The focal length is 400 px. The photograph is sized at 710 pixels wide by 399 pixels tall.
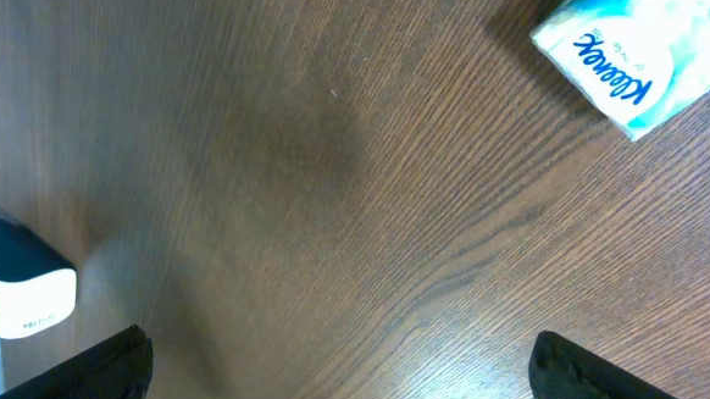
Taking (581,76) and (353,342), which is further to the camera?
(353,342)

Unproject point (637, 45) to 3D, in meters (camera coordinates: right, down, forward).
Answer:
(0.087, -0.048, 0.125)

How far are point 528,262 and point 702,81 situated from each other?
0.100 metres

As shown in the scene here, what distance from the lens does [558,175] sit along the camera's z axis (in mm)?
176

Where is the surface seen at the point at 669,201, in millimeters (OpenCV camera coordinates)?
(127, 1, 164)

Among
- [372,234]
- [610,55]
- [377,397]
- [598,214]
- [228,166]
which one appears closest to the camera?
[610,55]

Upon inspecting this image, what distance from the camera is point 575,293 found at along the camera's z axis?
19.4 cm

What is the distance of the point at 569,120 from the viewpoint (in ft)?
0.546

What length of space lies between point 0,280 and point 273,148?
0.306 metres

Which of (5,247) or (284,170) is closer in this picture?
(284,170)

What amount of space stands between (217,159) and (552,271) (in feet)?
0.662

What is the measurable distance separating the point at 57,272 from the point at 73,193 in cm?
9.6

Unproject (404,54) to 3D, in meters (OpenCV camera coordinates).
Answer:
(0.022, -0.066, 0.182)

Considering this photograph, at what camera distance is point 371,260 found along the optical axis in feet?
0.769

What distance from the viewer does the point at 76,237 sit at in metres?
0.362

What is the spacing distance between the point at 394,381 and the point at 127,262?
0.250m

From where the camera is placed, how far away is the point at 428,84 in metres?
0.183

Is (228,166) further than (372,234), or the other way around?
(228,166)

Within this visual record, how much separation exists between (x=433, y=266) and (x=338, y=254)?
0.058 m

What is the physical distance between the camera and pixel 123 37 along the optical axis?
245 millimetres

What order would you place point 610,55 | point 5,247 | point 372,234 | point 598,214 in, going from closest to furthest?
point 610,55 < point 598,214 < point 372,234 < point 5,247

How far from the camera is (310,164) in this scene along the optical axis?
22.5 centimetres

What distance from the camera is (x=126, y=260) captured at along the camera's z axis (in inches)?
13.43
